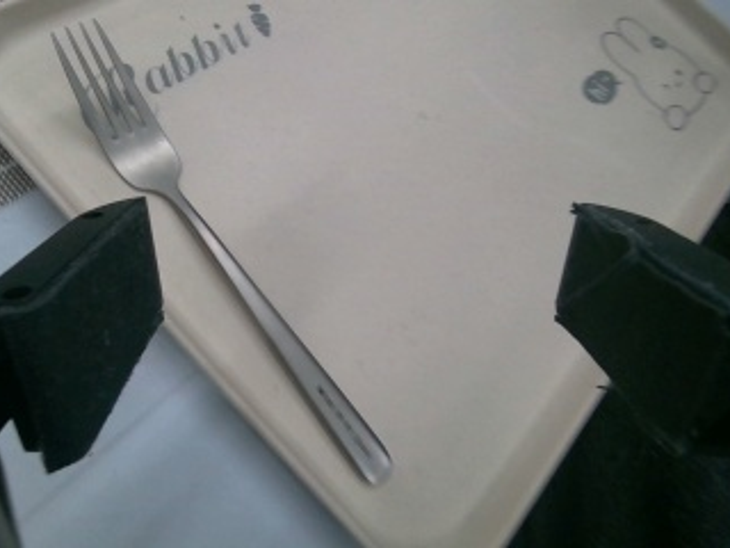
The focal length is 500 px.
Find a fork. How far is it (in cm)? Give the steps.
Position in the image: (140, 151)
Edge pixels: (66, 35), (367, 482)
Size in the image = sqrt((367 - 66)^2 + (482 - 35)^2) = 539 px
Physical size ≈ 20.9 cm
Distance from the camera = focal length * physical size / size in the image = 500 * 20.9 / 539 = 19.4 cm
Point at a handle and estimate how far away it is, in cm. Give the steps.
Position in the image: (352, 432)
Edge pixels: (174, 197), (385, 478)
Size in the image = sqrt((385 - 174)^2 + (478 - 197)^2) = 351 px
Physical size ≈ 12.8 cm
Distance from the camera = focal length * physical size / size in the image = 500 * 12.8 / 351 = 18.2 cm
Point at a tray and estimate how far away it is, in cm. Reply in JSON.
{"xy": [398, 131], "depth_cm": 22.8}
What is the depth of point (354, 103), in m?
0.228
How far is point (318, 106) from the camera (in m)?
0.222
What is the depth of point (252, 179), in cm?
20.0
